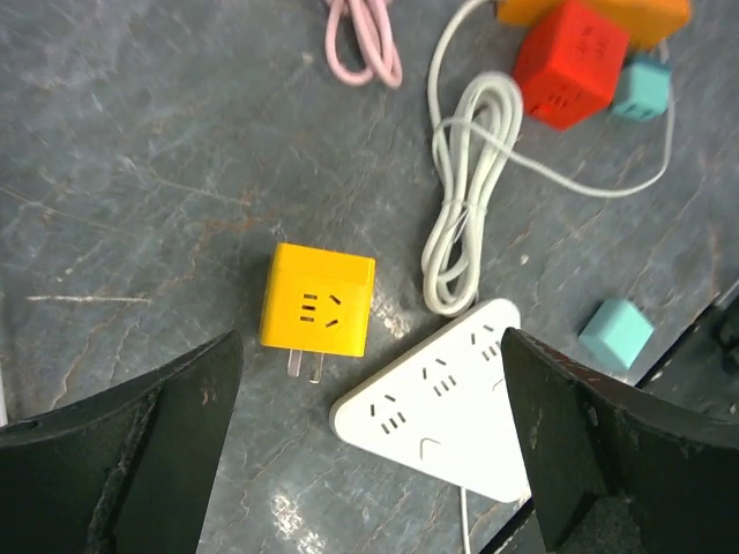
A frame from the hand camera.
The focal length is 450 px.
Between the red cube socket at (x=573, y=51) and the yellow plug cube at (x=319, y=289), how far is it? approx. 24.8 centimeters
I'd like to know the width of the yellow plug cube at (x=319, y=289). approx. 6.0 centimeters
